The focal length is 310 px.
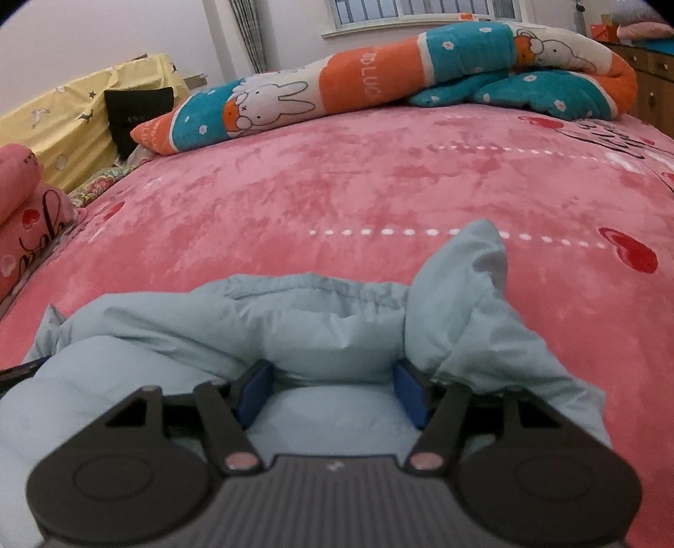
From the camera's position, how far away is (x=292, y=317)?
132 mm

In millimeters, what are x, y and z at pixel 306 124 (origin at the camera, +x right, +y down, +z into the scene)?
(-63, -357, 588)

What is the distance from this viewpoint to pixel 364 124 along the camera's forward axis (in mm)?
479

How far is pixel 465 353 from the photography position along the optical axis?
89mm

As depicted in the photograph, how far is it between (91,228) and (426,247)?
67.9 centimetres

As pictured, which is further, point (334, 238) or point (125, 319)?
point (334, 238)

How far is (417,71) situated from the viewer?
51.8 cm

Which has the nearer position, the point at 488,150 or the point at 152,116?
the point at 488,150

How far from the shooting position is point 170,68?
120.9 cm

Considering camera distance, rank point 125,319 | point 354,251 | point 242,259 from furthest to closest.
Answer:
point 242,259
point 354,251
point 125,319

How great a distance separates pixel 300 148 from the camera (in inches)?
17.79

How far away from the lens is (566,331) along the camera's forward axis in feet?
0.438

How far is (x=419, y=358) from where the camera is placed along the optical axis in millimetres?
111

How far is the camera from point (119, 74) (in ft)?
3.066

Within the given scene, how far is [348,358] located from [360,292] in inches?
1.36

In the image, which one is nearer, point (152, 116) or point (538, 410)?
point (538, 410)

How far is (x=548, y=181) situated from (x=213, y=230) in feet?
1.168

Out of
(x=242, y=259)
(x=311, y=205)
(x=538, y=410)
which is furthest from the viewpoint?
(x=311, y=205)

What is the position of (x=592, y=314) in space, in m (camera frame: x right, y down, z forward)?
(0.147, 0.011, 0.135)

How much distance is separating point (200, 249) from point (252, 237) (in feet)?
0.197

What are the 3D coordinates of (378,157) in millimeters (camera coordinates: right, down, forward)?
(51, -169, 355)

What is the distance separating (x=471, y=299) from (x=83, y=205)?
1.048 metres

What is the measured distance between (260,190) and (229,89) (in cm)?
58.7
